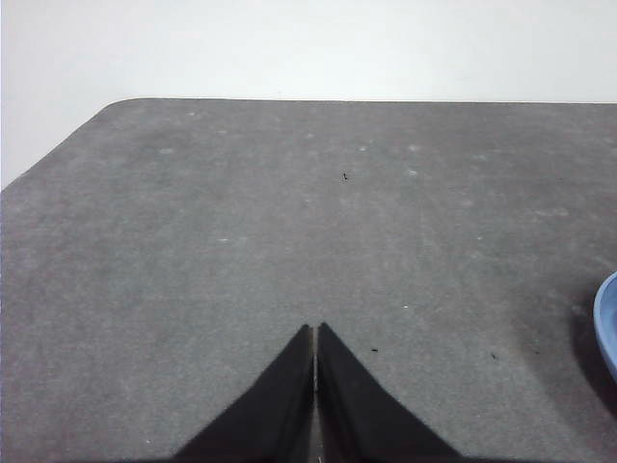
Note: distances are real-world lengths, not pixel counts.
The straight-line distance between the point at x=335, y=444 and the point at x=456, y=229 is 33.1 cm.
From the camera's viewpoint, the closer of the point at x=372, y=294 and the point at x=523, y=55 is the point at x=372, y=294.
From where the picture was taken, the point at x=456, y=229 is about 39.7 cm away.
